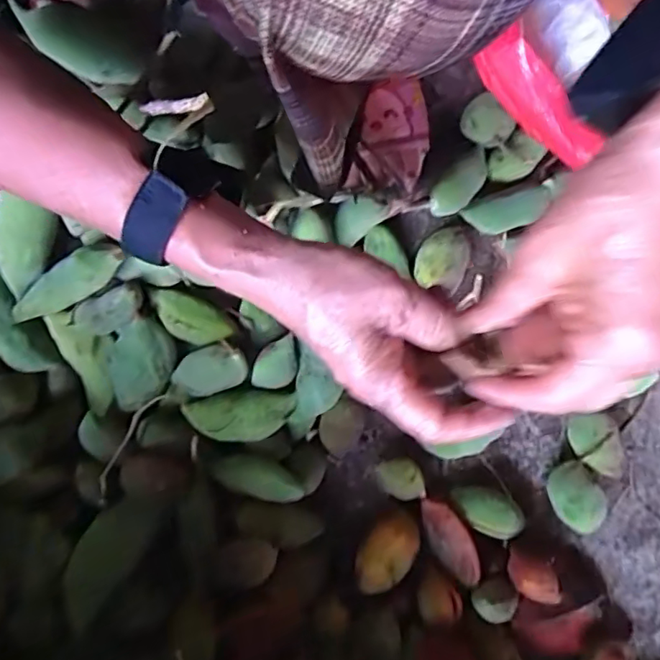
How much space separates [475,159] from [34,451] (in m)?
0.398

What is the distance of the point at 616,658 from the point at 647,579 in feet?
0.208

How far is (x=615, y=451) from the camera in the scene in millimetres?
395

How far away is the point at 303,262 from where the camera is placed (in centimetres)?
26.2

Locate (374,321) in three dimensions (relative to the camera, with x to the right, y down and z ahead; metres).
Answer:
(0.021, -0.004, 0.260)

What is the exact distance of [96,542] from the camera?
1.285 ft

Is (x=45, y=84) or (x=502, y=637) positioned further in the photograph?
(x=502, y=637)

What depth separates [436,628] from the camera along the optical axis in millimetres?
386

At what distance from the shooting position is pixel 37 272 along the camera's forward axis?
15.18 inches

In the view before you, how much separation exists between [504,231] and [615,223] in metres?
0.236

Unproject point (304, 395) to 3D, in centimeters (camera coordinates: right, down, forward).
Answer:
(-1.8, 4.7, 39.4)

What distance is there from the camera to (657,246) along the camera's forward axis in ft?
0.651

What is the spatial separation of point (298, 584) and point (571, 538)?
208 millimetres

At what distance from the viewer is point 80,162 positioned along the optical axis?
10.15 inches

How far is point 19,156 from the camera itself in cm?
25.6

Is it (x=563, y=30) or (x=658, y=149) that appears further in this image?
(x=563, y=30)

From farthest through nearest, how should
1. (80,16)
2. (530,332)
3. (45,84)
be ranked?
1. (80,16)
2. (45,84)
3. (530,332)

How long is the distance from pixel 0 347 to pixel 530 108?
0.411 m

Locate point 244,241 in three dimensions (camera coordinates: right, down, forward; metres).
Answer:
(-0.042, -0.043, 0.266)

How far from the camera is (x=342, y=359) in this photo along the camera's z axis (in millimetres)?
265

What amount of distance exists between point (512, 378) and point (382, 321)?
64mm

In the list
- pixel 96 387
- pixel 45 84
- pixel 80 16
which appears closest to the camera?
pixel 45 84

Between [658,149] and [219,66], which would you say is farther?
[219,66]
